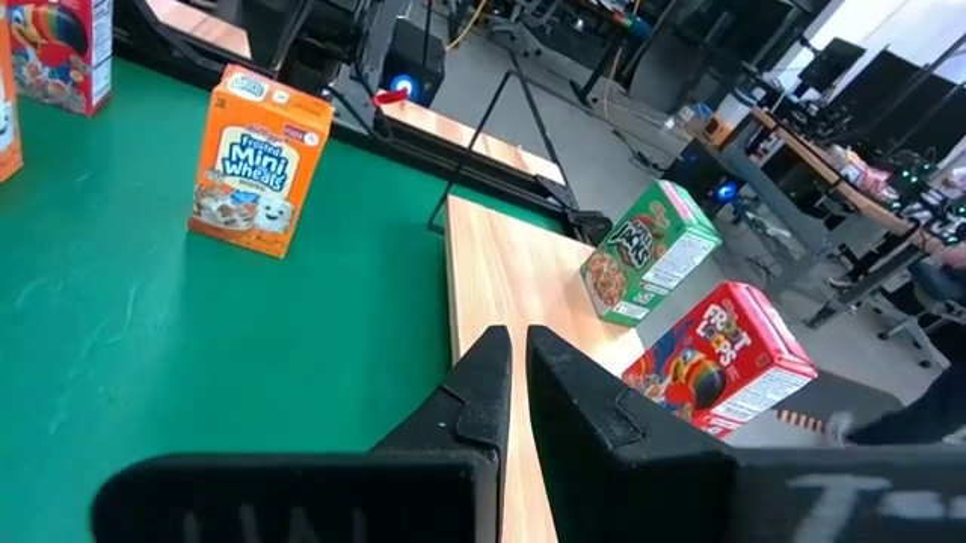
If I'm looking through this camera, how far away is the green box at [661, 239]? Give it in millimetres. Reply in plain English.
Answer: About 416 millimeters from the camera.
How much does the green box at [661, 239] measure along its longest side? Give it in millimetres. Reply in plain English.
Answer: Maybe 127 millimeters.
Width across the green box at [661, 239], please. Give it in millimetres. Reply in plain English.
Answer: Maybe 81 millimeters.
